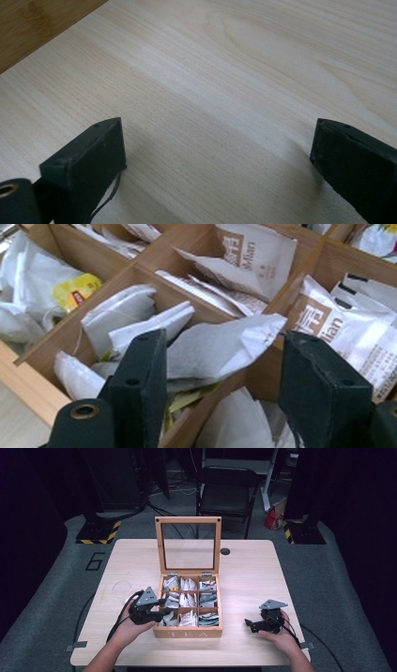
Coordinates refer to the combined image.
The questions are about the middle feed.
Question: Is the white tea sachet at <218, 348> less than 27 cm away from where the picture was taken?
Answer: yes

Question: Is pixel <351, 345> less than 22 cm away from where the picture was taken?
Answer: yes

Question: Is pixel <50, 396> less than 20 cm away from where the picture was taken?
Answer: yes

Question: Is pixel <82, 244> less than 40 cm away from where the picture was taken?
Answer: yes

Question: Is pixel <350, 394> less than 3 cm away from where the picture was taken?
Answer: no

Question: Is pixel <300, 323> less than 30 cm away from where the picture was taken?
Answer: yes

